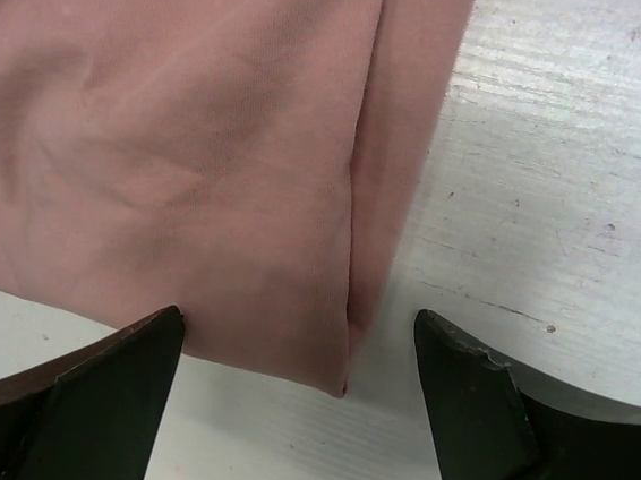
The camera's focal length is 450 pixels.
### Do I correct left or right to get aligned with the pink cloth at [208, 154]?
left

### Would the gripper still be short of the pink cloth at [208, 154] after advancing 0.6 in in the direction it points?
yes

